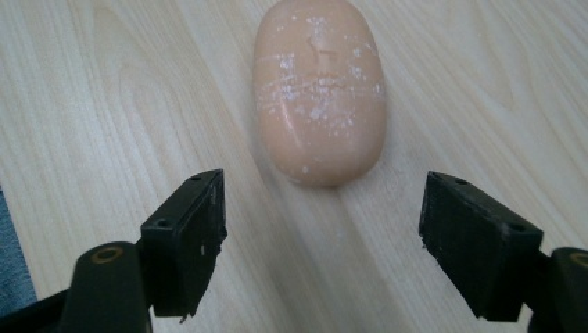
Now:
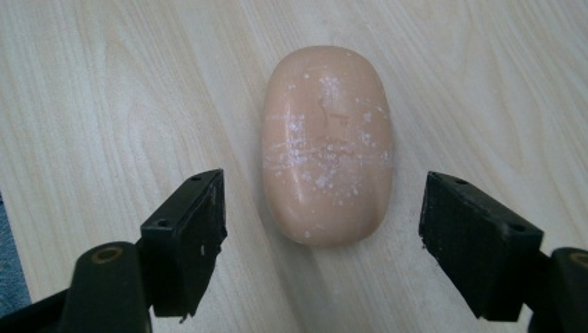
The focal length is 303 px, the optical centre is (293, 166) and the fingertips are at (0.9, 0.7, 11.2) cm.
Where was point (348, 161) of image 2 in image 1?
[341, 94]
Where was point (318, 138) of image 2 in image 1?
[309, 74]
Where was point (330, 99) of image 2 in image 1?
[319, 37]
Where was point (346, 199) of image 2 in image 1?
[341, 129]
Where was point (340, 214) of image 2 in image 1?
[336, 144]
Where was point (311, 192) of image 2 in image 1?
[306, 125]
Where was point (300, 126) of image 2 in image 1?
[290, 64]
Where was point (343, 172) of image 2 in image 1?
[336, 104]
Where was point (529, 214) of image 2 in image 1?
[525, 149]
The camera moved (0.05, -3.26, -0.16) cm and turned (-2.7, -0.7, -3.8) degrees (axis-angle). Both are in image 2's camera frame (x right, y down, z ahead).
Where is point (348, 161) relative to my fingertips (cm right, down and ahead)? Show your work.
In image 1: (341, 94)
Lens distortion: small
Without the rotation = (341, 94) rotated by (2.7, 0.7, 3.8) degrees = (351, 82)
Disparity in y = 82 - 161 = -79 px
Pixels from centre = 82 - 166 = -84 px
Depth = (focal length · move down - pixels from centre · move ahead) / disparity = (303 · (-3.26) - (-84) · (-0.16)) / (-79) = (-987.78 - 13.44) / (-79) = -1001.22 / (-79) = 12.7 cm
Right of the camera = (x - centre x) · depth / focal length = (348 - 293) · 12.7 / 303 = 2.3 cm
Down from the camera = (y - centre y) · depth / focal length = (161 - 166) · 12.7 / 303 = -0.2 cm
From the fingertips = (right, down, depth) - fingertips = (2.3, -0.2, 12.7) - (0.9, 0.7, 11.2) = (1.4, -0.9, 1.5) cm
Would closing now pinch that exact spot? no
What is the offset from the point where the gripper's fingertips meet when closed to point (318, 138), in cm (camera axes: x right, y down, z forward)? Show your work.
In image 1: (309, 74)
Lens distortion: small
Without the rotation = (309, 74) rotated by (2.7, 0.7, 3.8) degrees = (320, 60)
Disparity in y = 60 - 138 = -78 px
Pixels from centre = 60 - 166 = -106 px
Depth = (focal length · move down - pixels from centre · move ahead) / disparity = (303 · (-3.26) - (-106) · (-0.16)) / (-78) = (-987.78 - 16.96) / (-78) = -1004.74 / (-78) = 12.9 cm
Right of the camera = (x - centre x) · depth / focal length = (318 - 293) · 12.9 / 303 = 1.1 cm
Down from the camera = (y - centre y) · depth / focal length = (138 - 166) · 12.9 / 303 = -1.2 cm
From the fingertips = (right, down, depth) - fingertips = (1.1, -1.2, 12.9) - (0.9, 0.7, 11.2) = (0.2, -1.9, 1.7) cm
Would closing now pinch that exact spot? no
